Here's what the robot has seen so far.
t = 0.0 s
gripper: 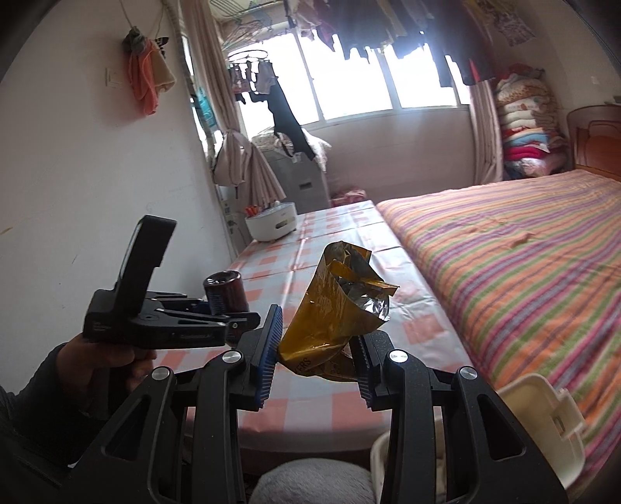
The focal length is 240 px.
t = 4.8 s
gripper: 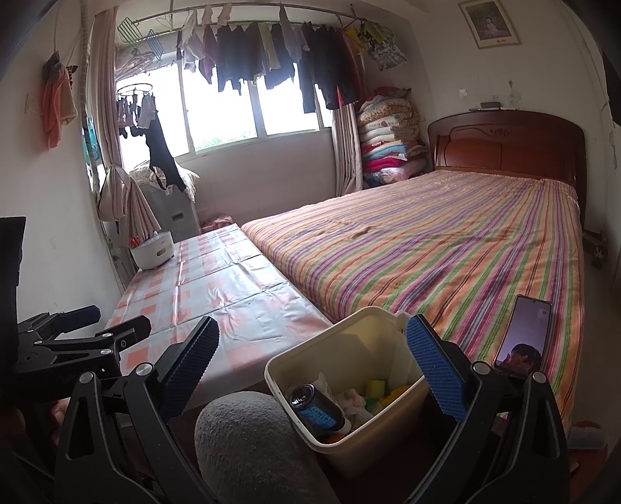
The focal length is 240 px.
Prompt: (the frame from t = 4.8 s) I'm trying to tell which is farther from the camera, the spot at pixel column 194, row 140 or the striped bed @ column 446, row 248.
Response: spot at pixel column 194, row 140

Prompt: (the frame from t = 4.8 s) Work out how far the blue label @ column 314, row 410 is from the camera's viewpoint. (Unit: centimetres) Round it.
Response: 25

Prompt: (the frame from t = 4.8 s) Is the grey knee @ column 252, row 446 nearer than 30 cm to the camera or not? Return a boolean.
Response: true

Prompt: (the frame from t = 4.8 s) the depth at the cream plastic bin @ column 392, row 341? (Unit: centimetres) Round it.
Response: 36

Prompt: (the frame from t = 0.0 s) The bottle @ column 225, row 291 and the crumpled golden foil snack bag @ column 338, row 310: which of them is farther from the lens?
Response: bottle

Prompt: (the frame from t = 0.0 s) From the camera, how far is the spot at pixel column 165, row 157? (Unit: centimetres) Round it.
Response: 77

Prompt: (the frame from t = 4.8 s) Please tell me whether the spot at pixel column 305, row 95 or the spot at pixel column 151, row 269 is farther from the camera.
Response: spot at pixel column 305, row 95

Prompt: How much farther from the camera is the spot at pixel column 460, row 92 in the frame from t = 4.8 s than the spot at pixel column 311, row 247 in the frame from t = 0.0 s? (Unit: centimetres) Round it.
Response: 83

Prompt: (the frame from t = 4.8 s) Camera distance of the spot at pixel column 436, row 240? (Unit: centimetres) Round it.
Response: 58

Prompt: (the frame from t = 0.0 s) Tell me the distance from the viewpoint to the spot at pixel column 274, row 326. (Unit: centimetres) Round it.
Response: 11

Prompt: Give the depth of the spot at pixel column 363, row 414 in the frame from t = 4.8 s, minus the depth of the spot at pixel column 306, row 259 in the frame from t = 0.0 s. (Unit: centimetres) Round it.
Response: -37

